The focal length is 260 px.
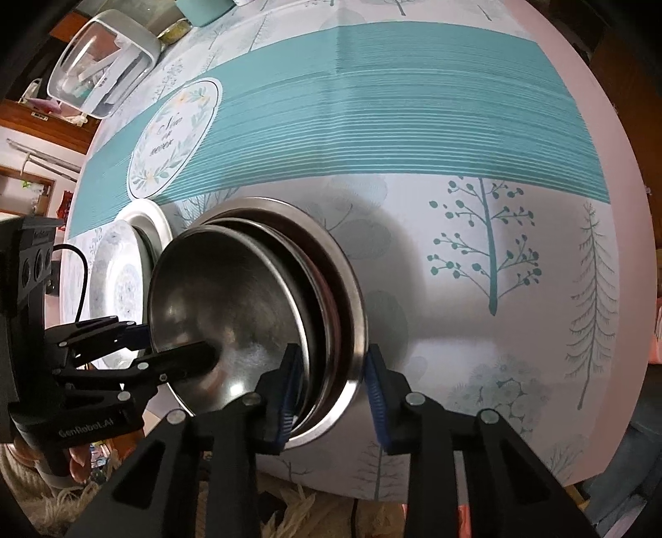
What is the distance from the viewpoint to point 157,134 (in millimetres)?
255

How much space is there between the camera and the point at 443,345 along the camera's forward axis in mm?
145

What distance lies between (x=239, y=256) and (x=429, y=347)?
126 mm

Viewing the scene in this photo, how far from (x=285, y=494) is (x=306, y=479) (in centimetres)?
2.5

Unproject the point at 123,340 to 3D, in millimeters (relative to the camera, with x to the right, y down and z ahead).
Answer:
(-151, 40, 133)

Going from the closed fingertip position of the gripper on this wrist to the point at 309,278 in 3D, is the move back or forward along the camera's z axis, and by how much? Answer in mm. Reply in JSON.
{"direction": "back", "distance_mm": 23}

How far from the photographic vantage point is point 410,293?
0.15 metres

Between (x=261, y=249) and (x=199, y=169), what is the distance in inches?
7.29

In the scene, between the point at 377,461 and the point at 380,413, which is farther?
the point at 377,461

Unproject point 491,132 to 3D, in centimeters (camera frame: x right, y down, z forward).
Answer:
(12.1, -11.6, 13.8)

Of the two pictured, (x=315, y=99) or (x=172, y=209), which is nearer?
(x=315, y=99)

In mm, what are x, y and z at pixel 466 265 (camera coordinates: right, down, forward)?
(85, -12, 144)

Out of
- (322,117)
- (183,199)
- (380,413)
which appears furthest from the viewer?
(183,199)

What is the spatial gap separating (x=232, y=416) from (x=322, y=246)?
8.2 cm

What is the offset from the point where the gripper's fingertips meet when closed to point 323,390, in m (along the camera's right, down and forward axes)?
(-0.005, 0.011, -0.022)

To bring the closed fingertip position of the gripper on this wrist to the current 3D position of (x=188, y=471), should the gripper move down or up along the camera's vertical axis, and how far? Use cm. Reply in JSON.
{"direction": "down", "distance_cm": 1.7}

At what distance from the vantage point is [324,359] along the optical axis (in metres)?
0.11

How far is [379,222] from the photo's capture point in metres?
0.16

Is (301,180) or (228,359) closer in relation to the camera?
(228,359)

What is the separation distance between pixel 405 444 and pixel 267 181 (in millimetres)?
197

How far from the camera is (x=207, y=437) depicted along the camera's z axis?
0.06 metres

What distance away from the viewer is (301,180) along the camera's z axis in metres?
0.18

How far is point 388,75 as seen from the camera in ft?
0.54

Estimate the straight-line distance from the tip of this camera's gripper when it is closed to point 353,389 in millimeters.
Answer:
23

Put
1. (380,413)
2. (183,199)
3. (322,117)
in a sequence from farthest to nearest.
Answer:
(183,199) → (322,117) → (380,413)

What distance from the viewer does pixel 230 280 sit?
0.456 ft

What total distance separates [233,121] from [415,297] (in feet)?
0.79
